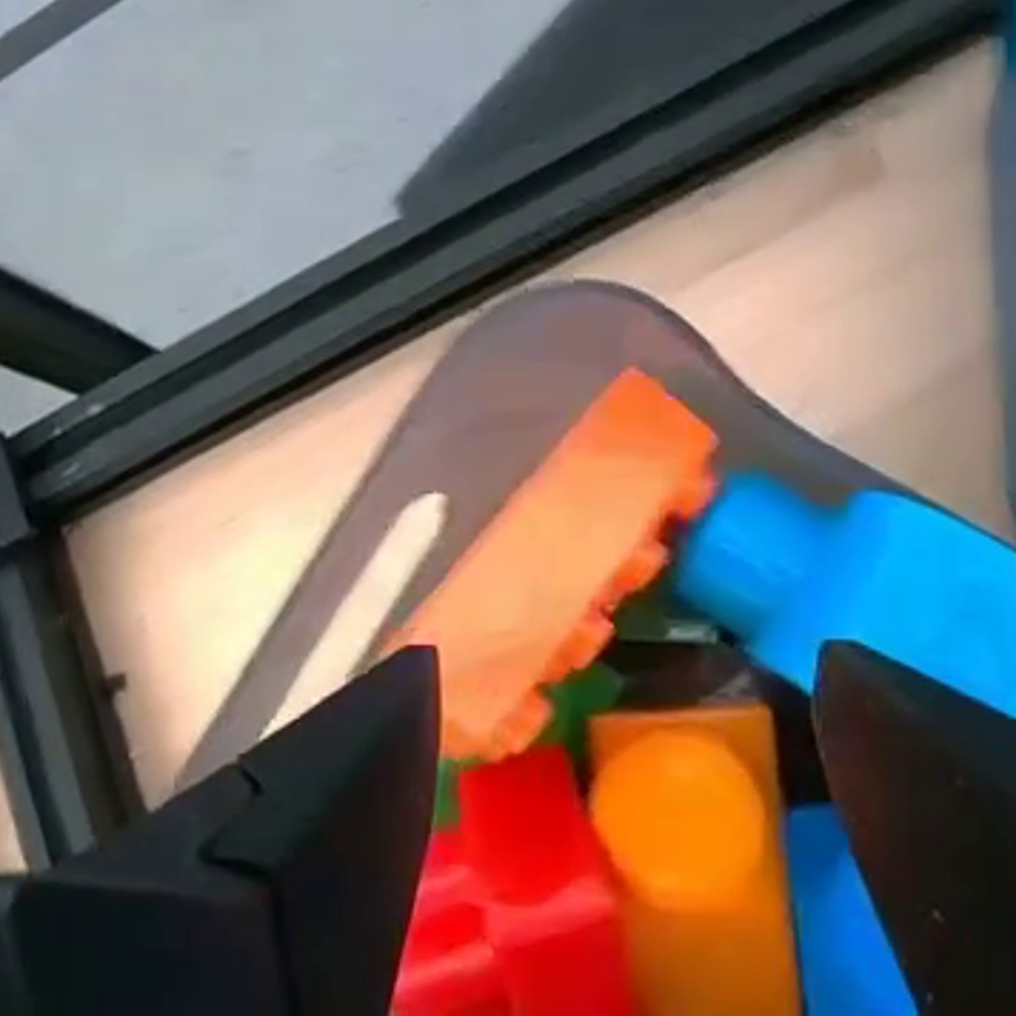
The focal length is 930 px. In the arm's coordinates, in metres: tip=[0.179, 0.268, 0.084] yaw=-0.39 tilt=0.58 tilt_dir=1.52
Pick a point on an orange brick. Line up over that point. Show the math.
Orange brick: at (572, 546)
Going straight down, the gripper lands at: (660, 680)
Error right in the picture ≈ -0.010 m
Error up in the picture ≈ 0.020 m
Picture right, in the arm's axes = (cos(yaw), sin(yaw)) = (cos(-0.39), sin(-0.39)) = (0.925, -0.380)
Picture up, in the arm's axes = (-sin(yaw), cos(yaw)) = (0.380, 0.925)
Move = error right × picture right + error up × picture up = -0.010 × (0.925, -0.380) + 0.020 × (0.380, 0.925) = (-0.002, 0.022) m
New position = tip + move = (0.179, 0.268) + (-0.002, 0.022) = (0.177, 0.290) m
Length of the move = √((-0.002)² + 0.022²) = 0.022 m
Lined up before moving (within 0.02 m)? 0.022 ≥ 0.02, so no
